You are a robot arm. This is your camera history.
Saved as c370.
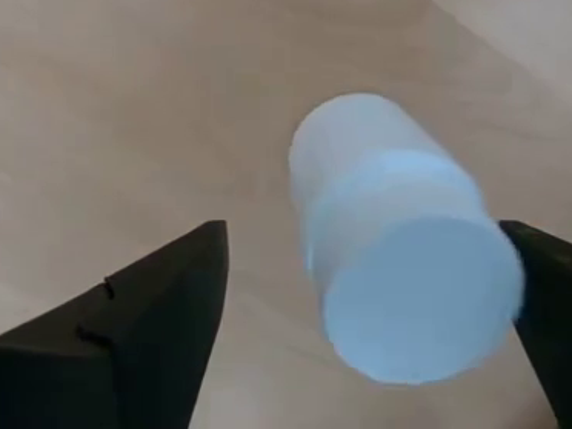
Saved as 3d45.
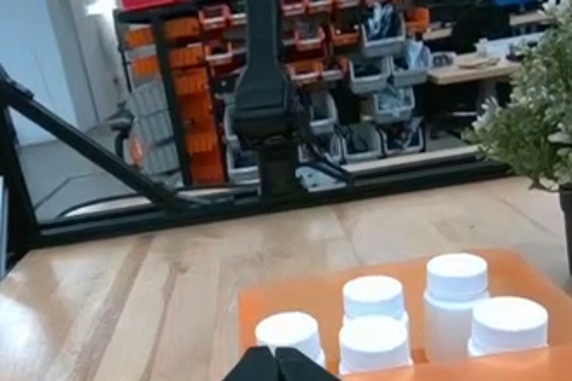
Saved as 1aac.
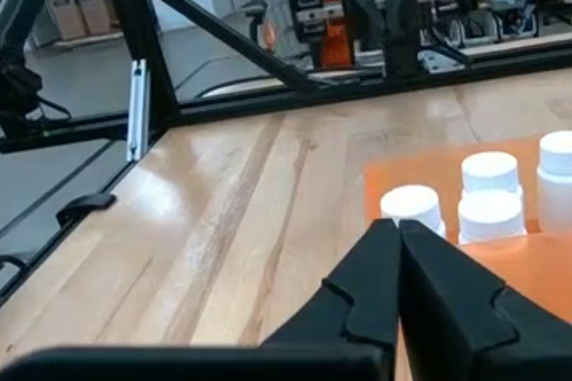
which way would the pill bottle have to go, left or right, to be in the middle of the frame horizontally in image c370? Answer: left
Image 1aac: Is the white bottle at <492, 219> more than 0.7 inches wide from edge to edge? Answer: Yes.
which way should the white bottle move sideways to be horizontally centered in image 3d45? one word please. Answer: left
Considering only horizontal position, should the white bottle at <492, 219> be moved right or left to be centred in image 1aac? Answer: left
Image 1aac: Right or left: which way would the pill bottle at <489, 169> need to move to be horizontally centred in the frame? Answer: left
